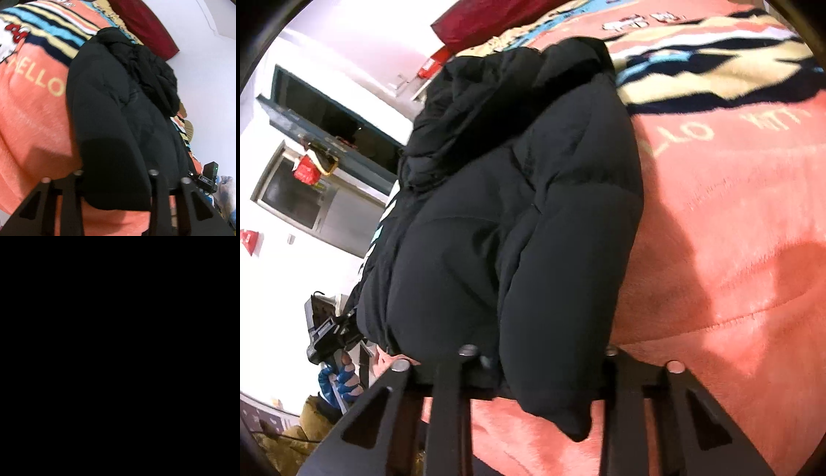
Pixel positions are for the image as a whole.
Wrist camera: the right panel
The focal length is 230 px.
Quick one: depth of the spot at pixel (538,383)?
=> Approximately 6.4 centimeters
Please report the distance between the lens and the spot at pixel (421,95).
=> Approximately 116.2 centimeters
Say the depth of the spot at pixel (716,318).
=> Approximately 7.5 centimeters
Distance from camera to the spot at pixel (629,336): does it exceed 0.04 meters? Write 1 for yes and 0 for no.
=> 1
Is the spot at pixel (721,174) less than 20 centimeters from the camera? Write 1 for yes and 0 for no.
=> 1
